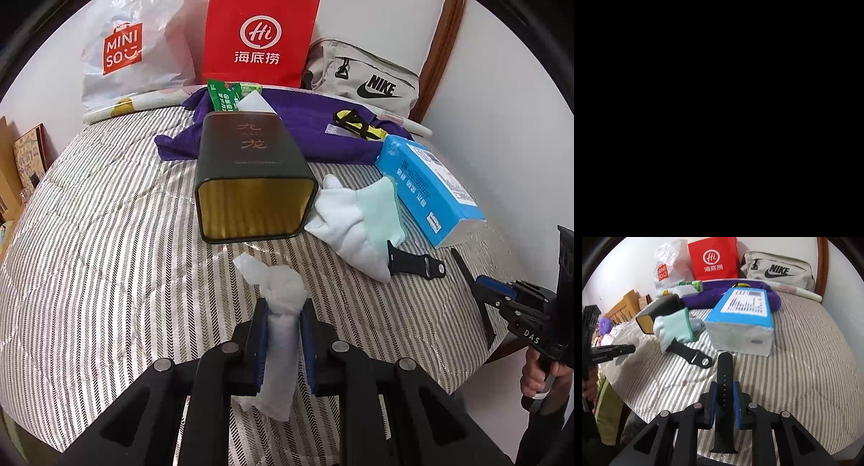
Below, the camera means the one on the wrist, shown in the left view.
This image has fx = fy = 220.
**closer to camera: the twisted white cloth at (278, 323) or the green packet at (229, 95)?**
The twisted white cloth.

**closer to camera: the Nike pouch at (362, 79) or the spot at (221, 120)?**
The spot at (221, 120).

**closer to camera: the spot at (218, 240) or the dark green tin box at (251, 179)?**
The dark green tin box at (251, 179).

**closer to camera: the spot at (414, 284) or the spot at (176, 85)?**
The spot at (414, 284).

**closer to camera: the spot at (283, 398) or the spot at (185, 226)?**
The spot at (283, 398).

**Taking 2.3 inches as the threshold, is the spot at (299, 319) beyond it from the camera? (yes/no)**
Yes.

**What distance separates the spot at (218, 240) from the Nike pouch at (362, 79)?**
20.3 inches.

**Report the point-to-point distance between the green packet at (229, 95) and the dark green tin box at (251, 179).**
9.2 inches.

